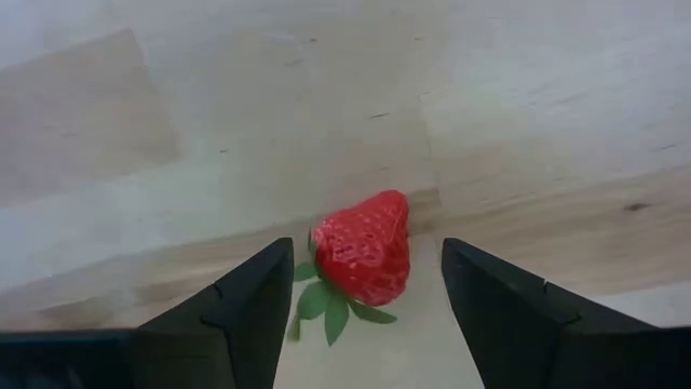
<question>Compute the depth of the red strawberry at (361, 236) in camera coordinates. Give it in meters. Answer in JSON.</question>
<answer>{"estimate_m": 0.102}</answer>
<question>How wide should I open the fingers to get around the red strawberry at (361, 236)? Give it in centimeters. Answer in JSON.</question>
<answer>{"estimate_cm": 2.7}</answer>
